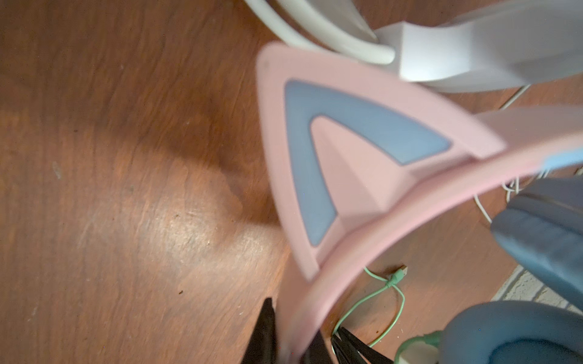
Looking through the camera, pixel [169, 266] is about 5.2 in away.
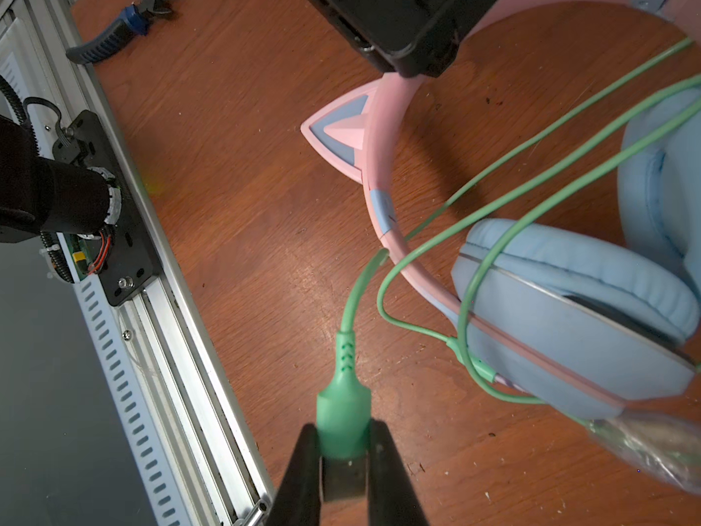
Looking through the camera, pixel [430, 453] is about 9.8 in away.
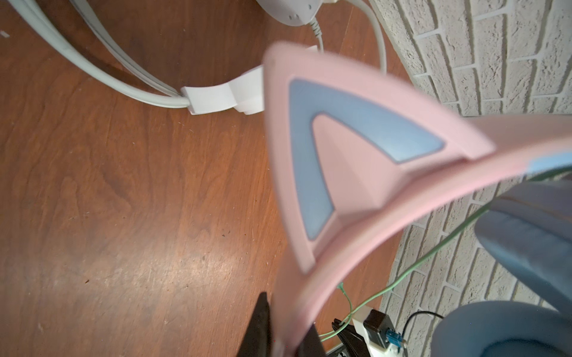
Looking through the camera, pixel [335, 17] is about 11.8 in away.
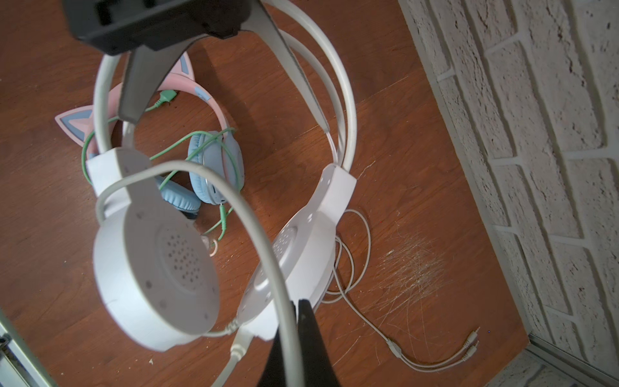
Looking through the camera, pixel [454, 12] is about 13.6 in away.
